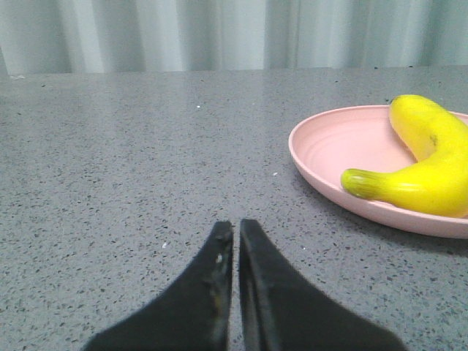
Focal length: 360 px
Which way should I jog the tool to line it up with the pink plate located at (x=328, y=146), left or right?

Right, that's it.

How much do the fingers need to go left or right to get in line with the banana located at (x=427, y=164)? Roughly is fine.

My estimate is 12 cm right.

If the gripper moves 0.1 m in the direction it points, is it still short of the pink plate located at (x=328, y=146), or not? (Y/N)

Y

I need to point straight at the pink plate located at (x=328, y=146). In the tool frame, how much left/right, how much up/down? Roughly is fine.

The gripper should go 9 cm right and 3 cm down.

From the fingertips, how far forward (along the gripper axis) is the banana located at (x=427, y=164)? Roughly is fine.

The banana located at (x=427, y=164) is 11 cm ahead.

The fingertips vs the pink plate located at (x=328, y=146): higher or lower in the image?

In the image, the fingertips appear lower than the pink plate located at (x=328, y=146).

